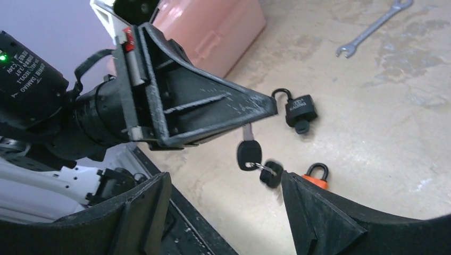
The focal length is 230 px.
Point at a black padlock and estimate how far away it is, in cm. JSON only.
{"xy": [299, 106], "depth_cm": 43.4}
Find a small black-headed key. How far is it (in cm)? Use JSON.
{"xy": [268, 173], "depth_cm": 40.7}
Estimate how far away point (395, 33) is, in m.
0.434
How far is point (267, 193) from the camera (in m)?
0.409
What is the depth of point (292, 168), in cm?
40.7
